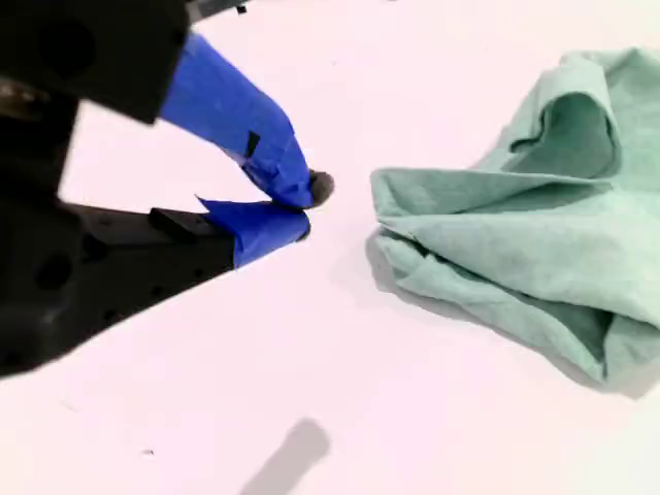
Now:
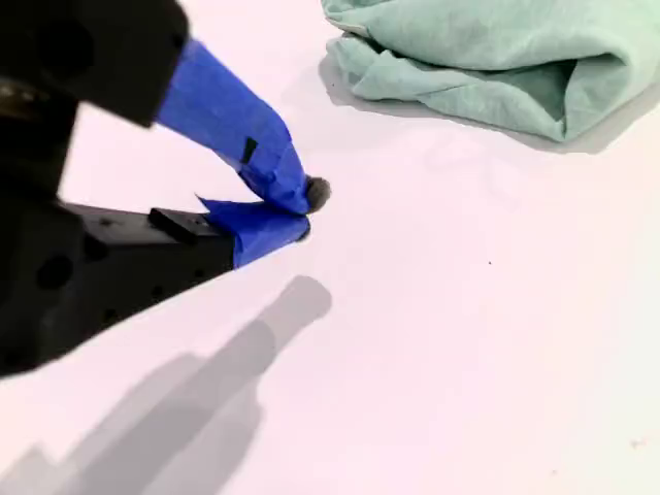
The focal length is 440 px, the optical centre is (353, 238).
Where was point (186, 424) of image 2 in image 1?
out of view
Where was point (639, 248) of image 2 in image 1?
out of view
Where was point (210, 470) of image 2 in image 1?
out of view
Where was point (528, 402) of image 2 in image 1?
out of view
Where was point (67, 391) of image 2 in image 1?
out of view
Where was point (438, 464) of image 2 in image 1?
out of view
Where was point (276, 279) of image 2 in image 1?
[334, 456]
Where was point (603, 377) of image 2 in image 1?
out of view
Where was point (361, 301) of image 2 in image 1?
out of view
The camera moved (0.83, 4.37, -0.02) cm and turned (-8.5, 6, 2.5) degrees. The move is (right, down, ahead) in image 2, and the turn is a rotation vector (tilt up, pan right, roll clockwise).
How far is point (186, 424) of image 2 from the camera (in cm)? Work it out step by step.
In image 1: out of view, so can't triangulate
Depth ~ 13.7 cm
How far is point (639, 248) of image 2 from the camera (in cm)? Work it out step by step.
In image 1: out of view, so can't triangulate
Depth ~ 13.2 cm
